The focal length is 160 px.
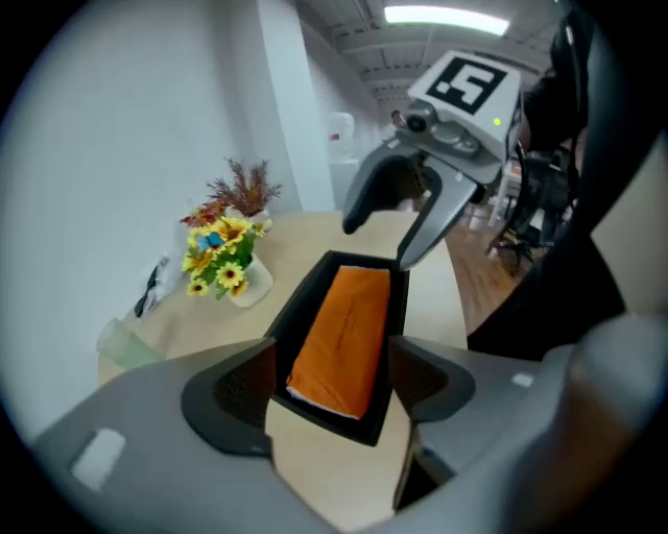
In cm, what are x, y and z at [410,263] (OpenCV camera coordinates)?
(6.2, -0.1, 11.6)

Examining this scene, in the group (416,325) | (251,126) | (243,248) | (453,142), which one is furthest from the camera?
(251,126)

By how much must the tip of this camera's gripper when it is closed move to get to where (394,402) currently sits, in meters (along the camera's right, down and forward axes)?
(0.070, 0.120, 0.041)

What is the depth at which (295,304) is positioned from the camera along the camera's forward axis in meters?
0.193

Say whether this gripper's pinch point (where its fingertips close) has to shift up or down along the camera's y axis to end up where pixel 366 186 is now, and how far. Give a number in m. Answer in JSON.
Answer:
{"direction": "up", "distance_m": 0.132}

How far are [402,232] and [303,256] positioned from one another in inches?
11.42

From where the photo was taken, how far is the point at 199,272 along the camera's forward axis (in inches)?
8.21

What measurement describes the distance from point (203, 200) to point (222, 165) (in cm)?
23.3

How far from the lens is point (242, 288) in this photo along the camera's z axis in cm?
23.5

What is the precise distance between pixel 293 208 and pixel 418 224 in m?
1.045

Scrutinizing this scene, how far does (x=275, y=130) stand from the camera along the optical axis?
0.715 meters

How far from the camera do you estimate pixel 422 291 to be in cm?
27.1

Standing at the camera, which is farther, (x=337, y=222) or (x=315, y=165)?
(x=315, y=165)

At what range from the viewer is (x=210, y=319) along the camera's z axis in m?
0.289

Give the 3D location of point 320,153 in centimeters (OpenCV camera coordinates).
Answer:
(-8.6, -86.2, 107.9)

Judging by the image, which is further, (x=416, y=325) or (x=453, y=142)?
(x=416, y=325)

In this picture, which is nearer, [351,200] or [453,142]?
[453,142]

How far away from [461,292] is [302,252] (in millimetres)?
1241

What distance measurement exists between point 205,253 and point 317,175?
1.121m

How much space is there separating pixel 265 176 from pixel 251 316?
0.481m

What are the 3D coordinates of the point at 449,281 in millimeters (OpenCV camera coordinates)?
(238, 35, 275)

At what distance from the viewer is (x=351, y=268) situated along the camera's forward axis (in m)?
0.211

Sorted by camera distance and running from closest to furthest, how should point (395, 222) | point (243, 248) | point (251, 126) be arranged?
point (243, 248) → point (395, 222) → point (251, 126)

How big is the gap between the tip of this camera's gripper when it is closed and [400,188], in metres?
0.176

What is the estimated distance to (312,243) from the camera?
46.1 cm

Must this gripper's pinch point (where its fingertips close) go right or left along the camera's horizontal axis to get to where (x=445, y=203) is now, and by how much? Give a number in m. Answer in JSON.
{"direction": "right", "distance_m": 0.077}

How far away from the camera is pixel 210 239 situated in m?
0.211
